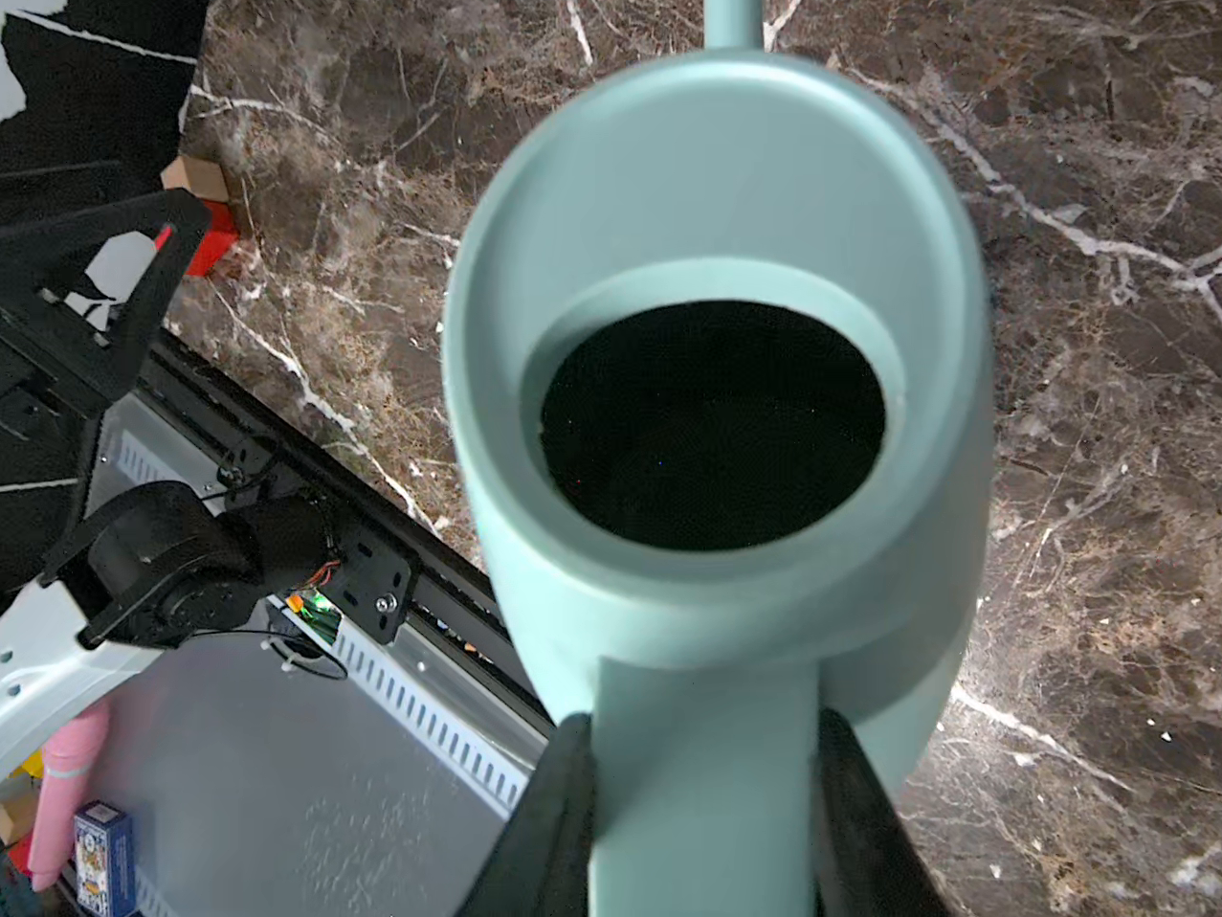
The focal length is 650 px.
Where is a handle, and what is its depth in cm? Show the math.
Location: (705, 740)
Opposite edges: (597, 793), (811, 794)
Size in the image = sqrt((811 - 597)^2 + (794 - 793)^2) = 214 px
True size ≈ 2.4 cm
Distance from the camera = focal length * true size / size in the image = 650 * 2.4 / 214 = 7.3 cm
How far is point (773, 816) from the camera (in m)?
0.071
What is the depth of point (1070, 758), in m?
0.317
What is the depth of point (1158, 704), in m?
0.302
